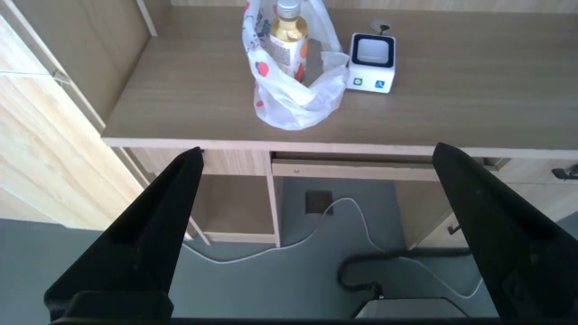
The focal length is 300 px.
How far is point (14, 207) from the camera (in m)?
1.02
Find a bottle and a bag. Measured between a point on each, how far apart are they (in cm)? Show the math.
Bottle: at (287, 36), depth ≈ 52.2 cm
Bag: at (293, 106), depth ≈ 51.5 cm
Gap across the image ≈ 12.6 cm
Depth gap = 52.2 - 51.5 = 0.7 cm
Distance = √(gap across the image² + depth gap²) = √(12.6² + 0.7²) = 12.6 cm
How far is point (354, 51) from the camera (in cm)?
61.5
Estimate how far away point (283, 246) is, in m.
1.17
